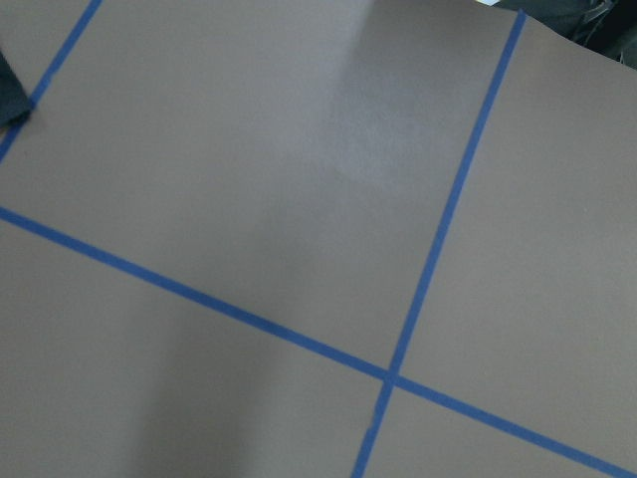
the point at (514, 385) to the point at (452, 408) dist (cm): 6.1
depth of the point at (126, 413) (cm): 37.8
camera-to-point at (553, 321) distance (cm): 42.8
